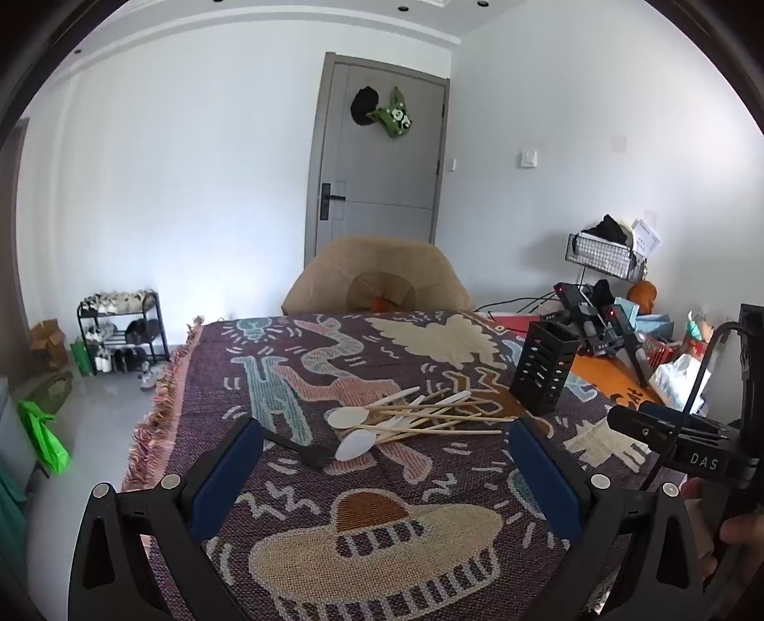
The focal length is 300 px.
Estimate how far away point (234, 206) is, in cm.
146.2
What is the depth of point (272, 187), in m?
1.494
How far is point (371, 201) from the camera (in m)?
1.729
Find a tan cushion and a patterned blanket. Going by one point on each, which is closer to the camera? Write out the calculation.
Tan cushion: pixel (354, 270), depth ≈ 88.4 cm
Patterned blanket: pixel (425, 527), depth ≈ 22.0 cm
Compare the depths: 22.0 < 88.4
Answer: patterned blanket
